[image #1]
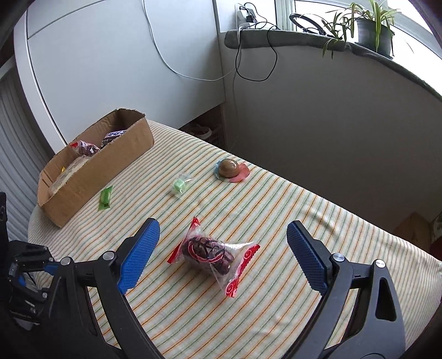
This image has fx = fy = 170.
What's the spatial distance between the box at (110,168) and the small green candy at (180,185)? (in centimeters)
13.9 centimeters.
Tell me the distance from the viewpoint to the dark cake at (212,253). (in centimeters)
13.1 centimeters.
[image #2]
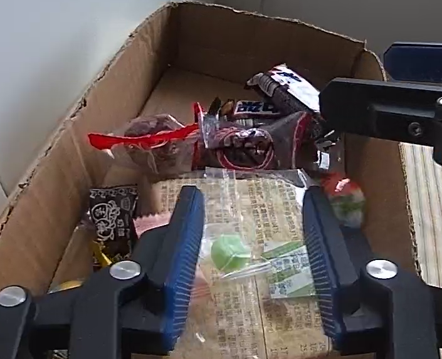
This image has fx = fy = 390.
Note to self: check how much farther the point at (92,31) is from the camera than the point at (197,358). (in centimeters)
13.2 centimeters.
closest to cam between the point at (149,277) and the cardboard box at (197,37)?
The point at (149,277).
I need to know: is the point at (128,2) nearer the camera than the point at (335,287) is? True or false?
False.
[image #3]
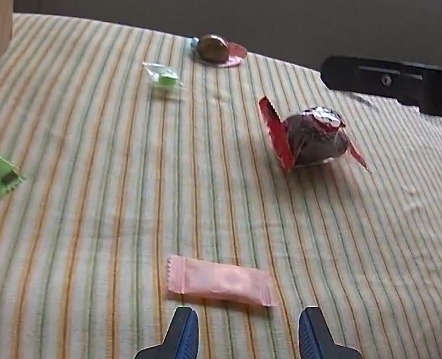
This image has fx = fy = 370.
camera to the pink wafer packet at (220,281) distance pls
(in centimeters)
15.6 centimeters.
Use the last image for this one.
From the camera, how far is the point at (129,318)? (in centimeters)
13.5 centimeters.
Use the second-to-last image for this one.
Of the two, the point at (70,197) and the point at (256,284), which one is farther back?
The point at (70,197).
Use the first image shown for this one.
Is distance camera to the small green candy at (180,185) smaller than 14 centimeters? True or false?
False.
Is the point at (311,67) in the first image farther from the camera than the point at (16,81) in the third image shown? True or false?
True.
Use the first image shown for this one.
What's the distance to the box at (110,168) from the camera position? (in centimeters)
24.2 centimeters.
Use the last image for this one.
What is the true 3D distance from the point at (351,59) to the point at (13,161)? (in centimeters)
17.8 centimeters.
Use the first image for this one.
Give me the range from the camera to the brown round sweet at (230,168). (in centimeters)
22.5 centimeters.
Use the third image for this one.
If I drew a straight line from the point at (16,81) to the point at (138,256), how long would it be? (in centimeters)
15.3 centimeters.
